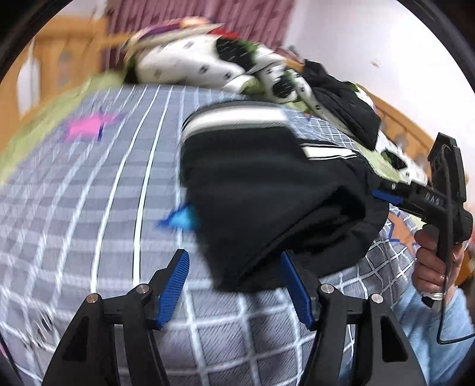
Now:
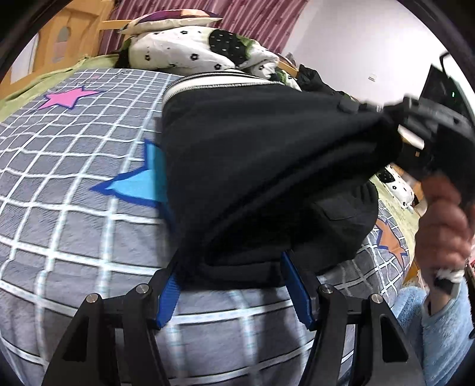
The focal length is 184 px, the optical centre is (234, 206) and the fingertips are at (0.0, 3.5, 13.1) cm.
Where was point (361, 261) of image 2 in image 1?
[373, 256]
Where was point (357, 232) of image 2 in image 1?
[369, 232]
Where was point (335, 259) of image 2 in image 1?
[351, 258]
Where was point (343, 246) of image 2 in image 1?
[357, 246]
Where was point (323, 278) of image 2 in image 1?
[341, 273]
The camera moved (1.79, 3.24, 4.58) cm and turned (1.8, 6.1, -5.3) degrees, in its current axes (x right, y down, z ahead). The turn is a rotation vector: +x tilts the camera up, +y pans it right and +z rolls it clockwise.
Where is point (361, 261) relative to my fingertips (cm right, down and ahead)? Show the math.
Same point in image 1: (373, 256)
Lens distortion: too large to triangulate
Depth by eye ≈ 19.0 cm
Right of the camera ≈ 16.6 cm
Down from the camera ≈ 7.1 cm
From the fingertips = (right, down, depth) − fingertips = (16.6, 7.1, 19.0) − (0.0, 3.5, 13.1) = (16.6, 3.6, 5.9) cm
Between the fingers? no
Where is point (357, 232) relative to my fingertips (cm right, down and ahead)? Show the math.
Same point in image 1: (369, 232)
Lens distortion: too large to triangulate
Depth by eye ≈ 19.2 cm
Right of the camera ≈ 15.4 cm
Down from the camera ≈ 3.3 cm
From the fingertips = (right, down, depth) − fingertips = (15.4, 3.3, 19.2) − (0.0, 3.5, 13.1) = (15.4, -0.2, 6.1) cm
Between the fingers? no
